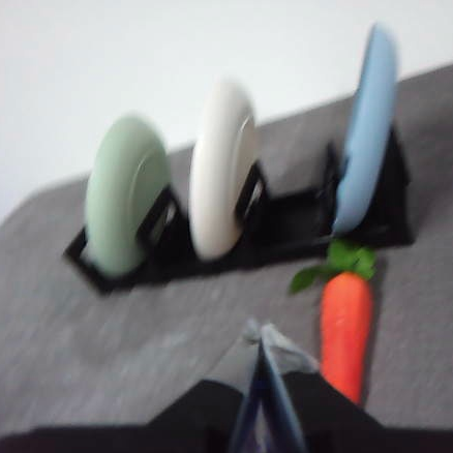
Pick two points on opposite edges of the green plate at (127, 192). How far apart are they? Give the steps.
Physical size ≈ 17.6 cm
Edges: (98, 269), (149, 123)
Apparent size = √((149 − 98)² + (269 − 123)²) = 155 px
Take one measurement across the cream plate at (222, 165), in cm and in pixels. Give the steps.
Physical size ≈ 18.3 cm
Edges: (202, 260), (239, 84)
Apparent size = √((239 − 202)² + (260 − 84)²) = 180 px
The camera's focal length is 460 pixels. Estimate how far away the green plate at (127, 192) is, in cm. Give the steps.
Distance from the camera = focal length × physical size / apparent size = 460 × 17.6 / 155 = 52.2 cm
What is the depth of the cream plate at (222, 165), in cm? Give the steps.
Distance from the camera = focal length × physical size / apparent size = 460 × 18.3 / 180 = 46.8 cm
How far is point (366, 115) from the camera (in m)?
0.367
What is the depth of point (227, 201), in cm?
45.3
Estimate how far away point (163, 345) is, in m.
0.482
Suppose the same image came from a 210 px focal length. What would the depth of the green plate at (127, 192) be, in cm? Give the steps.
Distance from the camera = focal length × physical size / apparent size = 210 × 17.6 / 155 = 23.8 cm
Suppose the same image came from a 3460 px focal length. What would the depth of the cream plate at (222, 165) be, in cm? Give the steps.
Distance from the camera = focal length × physical size / apparent size = 3460 × 18.3 / 180 = 351.8 cm
